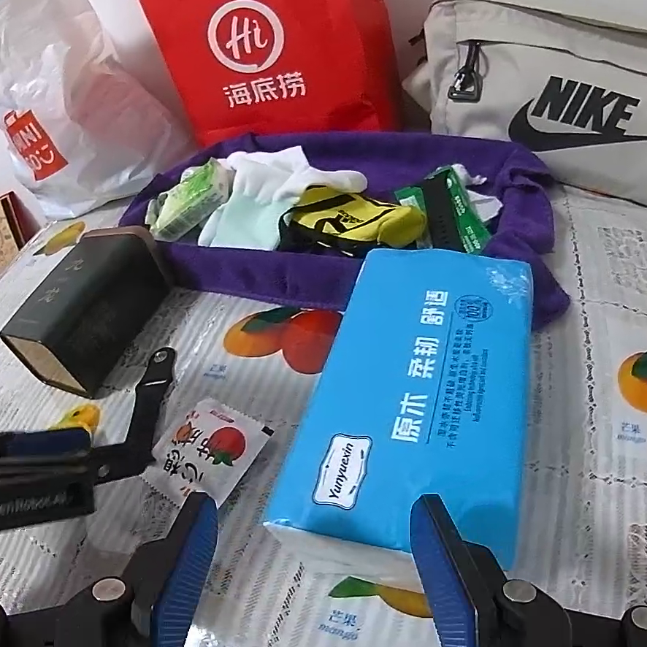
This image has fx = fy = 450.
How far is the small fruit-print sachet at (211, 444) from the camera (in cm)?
25.9
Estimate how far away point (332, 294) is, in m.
0.283
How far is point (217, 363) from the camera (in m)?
0.287
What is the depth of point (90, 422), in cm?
28.2
